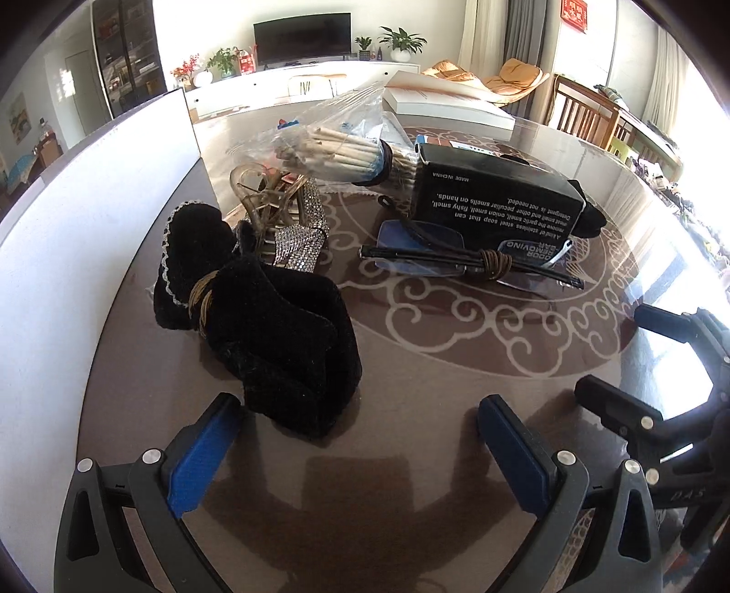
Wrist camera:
If I'm looking through this camera, how far away is point (221, 320)? Answer: Approximately 9.6 centimetres.
If I'm looking through this camera, how far away is point (444, 421)? Answer: Approximately 11.8 centimetres.
If I'm looking through this camera, how far away is point (449, 290)? Answer: Approximately 15.8 centimetres.
If I'm looking through this camera, how far away is point (163, 135)? Answer: Approximately 18.7 centimetres.
If I'm looking through this camera, how far away is point (464, 399)? Answer: Approximately 12.3 centimetres.
